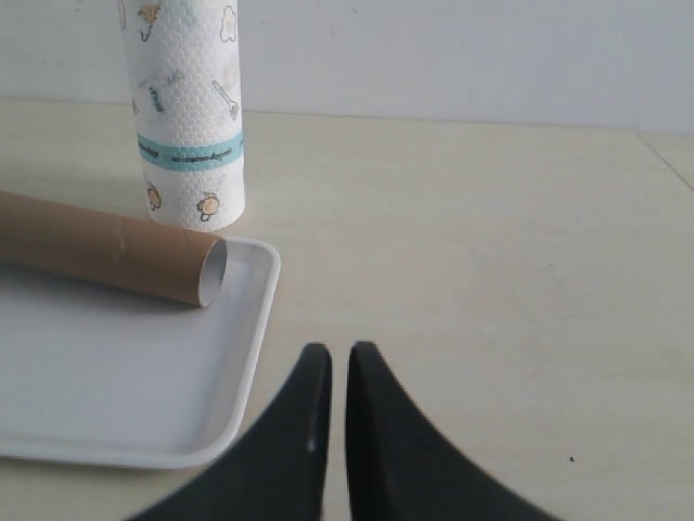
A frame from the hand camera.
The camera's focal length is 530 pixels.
Which has the larger distance to the camera, the printed paper towel roll @ (185, 109) or point (61, 418)? Use a full sentence.
Of the printed paper towel roll @ (185, 109) and point (61, 418), the more distant from the viewpoint is the printed paper towel roll @ (185, 109).
The white tray @ (110, 380) vs point (506, 106), which is nearer the lens? Use a full sentence.
Measured from the camera, the closer of the white tray @ (110, 380) and point (506, 106) is the white tray @ (110, 380).
Need to know the nearer one: the brown cardboard tube @ (103, 245) or point (33, 165). Use a full sentence.
Out of the brown cardboard tube @ (103, 245) and point (33, 165), closest to the camera is the brown cardboard tube @ (103, 245).
Along the viewing direction, how far away is point (421, 355) in meters? Use a full sentence.
From the look of it, point (421, 355) is 0.349 m from the camera.
Is it point (251, 370) or point (496, 307) that's closer to the camera? Use a full sentence.
Checking point (251, 370) against point (496, 307), the one with less depth is point (251, 370).
How far does point (87, 277) lie from the point of view of this shot in meters? Tell me briefly.
Point (87, 277) appears at a camera distance of 0.370 m.
